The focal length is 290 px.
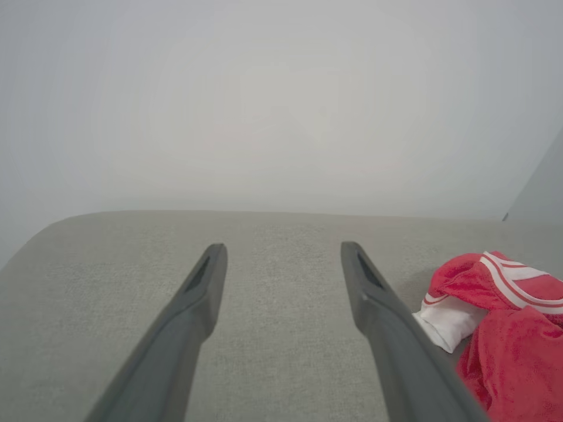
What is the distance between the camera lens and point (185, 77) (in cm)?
45.4

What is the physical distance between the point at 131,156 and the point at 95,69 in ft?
0.487

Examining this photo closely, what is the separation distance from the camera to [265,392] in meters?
0.241

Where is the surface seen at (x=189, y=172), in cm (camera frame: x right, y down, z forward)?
(-17.4, -7.4, 54.9)

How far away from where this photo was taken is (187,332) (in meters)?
0.072

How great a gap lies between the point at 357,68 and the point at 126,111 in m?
0.393

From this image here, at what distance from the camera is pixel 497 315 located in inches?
10.04

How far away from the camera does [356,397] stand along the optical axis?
24.4cm

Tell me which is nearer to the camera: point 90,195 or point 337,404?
point 337,404

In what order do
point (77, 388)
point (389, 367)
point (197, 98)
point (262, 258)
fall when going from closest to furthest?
point (389, 367) → point (77, 388) → point (262, 258) → point (197, 98)

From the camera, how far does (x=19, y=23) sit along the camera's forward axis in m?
0.387

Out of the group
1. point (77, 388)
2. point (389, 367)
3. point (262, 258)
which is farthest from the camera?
point (262, 258)

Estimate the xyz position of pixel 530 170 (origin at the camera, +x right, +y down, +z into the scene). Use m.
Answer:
(0.615, -0.101, 0.681)

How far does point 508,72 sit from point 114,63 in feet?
2.319

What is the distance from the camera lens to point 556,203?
83.8cm

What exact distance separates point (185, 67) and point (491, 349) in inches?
20.36

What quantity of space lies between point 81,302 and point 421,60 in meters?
0.613

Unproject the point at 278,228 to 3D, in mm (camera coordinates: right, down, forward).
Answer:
(-5, 25, 428)

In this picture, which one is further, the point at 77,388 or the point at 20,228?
the point at 20,228

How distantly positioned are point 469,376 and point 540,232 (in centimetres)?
42.4

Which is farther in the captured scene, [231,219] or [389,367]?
[231,219]

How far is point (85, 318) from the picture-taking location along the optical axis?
0.946 feet

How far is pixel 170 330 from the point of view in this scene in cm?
7.1
